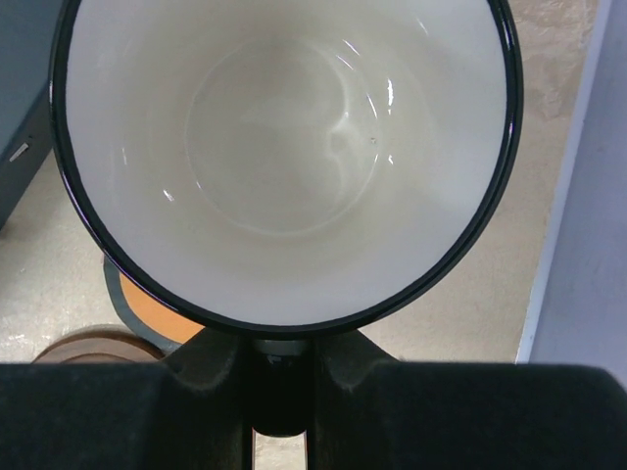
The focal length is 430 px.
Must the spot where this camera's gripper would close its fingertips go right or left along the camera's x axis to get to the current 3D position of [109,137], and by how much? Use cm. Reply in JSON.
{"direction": "left", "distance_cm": 3.3}

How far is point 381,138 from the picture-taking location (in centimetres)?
12.1

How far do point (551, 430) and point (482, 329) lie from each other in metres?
0.229

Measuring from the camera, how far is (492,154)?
9.7 cm

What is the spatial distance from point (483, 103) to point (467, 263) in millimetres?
151

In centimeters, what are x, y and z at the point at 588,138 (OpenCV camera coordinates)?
(15.9, -5.6, 25.7)

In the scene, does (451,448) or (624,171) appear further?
(624,171)

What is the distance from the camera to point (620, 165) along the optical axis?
9.48 inches

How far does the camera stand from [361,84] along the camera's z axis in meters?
0.120

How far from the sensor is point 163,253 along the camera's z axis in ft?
0.306

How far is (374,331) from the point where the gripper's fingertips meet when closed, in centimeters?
10.5

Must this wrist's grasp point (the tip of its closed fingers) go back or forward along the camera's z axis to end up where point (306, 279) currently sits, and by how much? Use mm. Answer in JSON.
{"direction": "back", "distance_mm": 44}

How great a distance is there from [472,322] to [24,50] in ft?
0.799

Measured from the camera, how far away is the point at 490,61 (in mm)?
94

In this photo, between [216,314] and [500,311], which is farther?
[500,311]

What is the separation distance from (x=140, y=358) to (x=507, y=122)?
0.651 feet

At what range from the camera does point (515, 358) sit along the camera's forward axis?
0.252 meters

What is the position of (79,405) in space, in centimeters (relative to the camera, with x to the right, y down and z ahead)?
(-1.8, 1.3, 3.1)

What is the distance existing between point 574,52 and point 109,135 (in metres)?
0.224

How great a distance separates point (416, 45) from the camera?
0.103 metres

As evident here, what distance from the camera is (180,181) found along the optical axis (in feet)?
0.356

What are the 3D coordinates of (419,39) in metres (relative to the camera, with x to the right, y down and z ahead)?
(0.025, -0.046, 0.101)

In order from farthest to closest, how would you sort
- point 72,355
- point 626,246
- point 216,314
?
point 626,246 > point 72,355 > point 216,314

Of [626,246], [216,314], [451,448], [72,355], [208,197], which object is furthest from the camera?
[626,246]

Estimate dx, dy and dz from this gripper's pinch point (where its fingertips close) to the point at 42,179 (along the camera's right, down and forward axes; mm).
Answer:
(-118, -44, 45)

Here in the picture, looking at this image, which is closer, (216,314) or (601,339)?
(216,314)

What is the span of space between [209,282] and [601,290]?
24.3 centimetres
